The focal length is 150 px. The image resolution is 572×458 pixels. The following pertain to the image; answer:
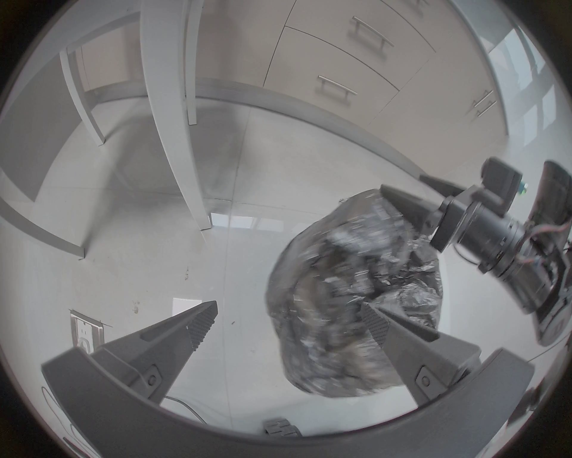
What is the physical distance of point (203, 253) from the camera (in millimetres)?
303

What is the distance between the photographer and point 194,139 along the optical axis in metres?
0.388

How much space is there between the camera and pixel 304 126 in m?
0.588

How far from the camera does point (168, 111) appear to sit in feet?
0.272

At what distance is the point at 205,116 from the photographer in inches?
17.01

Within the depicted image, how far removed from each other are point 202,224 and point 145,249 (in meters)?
0.141

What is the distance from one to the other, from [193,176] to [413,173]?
1.283m

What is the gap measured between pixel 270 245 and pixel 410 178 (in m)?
1.125

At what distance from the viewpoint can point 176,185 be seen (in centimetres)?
32.8

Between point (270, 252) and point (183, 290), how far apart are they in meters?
0.207

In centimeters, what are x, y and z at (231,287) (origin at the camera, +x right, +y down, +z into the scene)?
(-11.3, 12.1, 30.0)

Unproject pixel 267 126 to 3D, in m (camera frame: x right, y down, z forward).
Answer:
(-0.068, -0.381, 0.509)

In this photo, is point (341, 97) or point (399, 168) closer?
point (341, 97)

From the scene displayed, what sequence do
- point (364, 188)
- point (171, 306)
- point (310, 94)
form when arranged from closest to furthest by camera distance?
point (171, 306) < point (310, 94) < point (364, 188)

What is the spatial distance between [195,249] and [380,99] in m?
0.779

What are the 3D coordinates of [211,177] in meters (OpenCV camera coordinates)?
(-0.194, -0.135, 0.367)

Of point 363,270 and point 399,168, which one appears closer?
point 363,270

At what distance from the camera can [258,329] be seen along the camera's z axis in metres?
0.288

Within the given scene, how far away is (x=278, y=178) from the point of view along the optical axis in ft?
1.442

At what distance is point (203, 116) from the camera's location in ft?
1.407

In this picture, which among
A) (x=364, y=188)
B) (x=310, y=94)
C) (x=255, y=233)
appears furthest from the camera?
(x=364, y=188)

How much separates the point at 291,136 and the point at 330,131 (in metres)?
0.254

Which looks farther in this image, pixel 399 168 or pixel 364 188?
pixel 399 168
